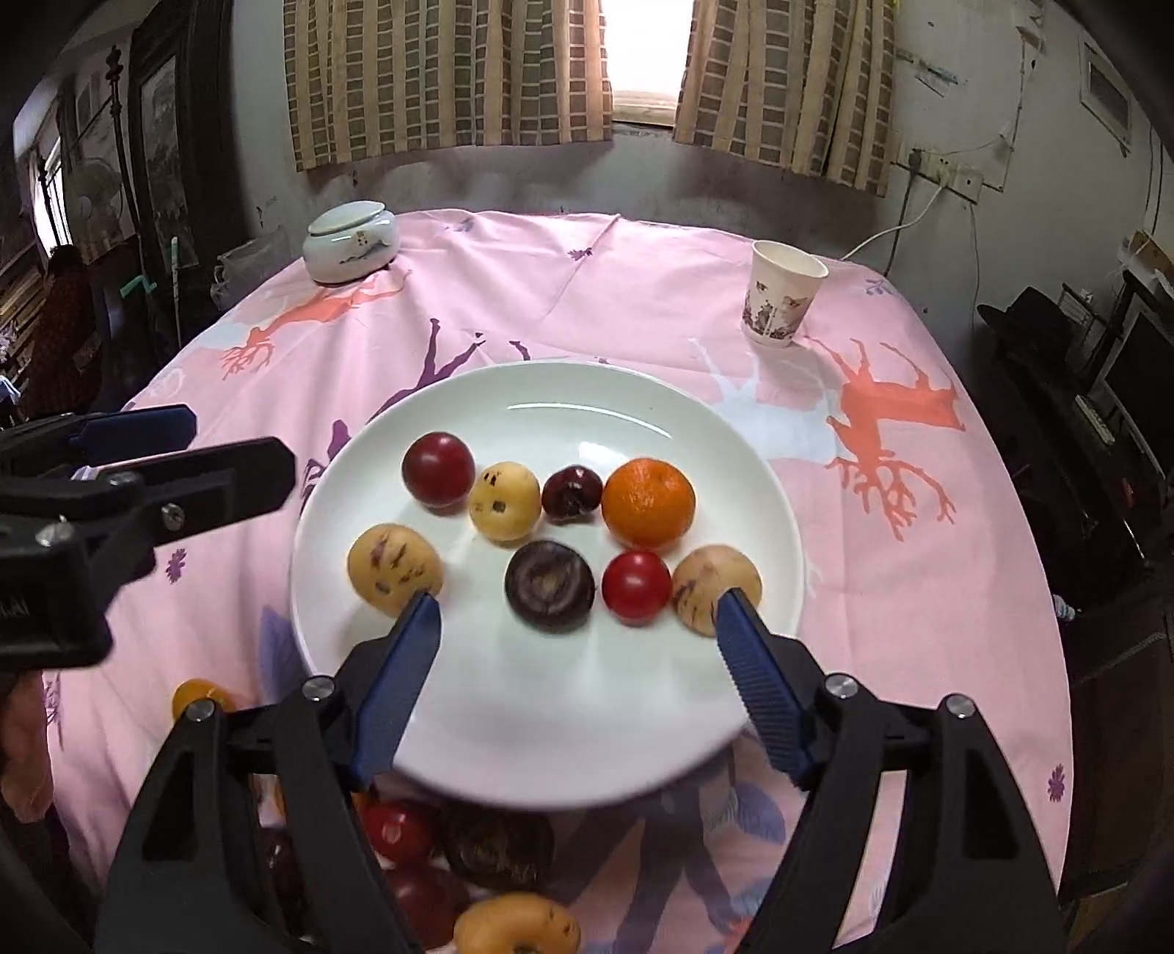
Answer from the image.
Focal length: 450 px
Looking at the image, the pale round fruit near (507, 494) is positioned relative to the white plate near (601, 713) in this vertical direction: up.
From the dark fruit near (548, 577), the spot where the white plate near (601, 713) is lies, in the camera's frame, 2.3 cm to the right, 5.7 cm down and 2.1 cm back.
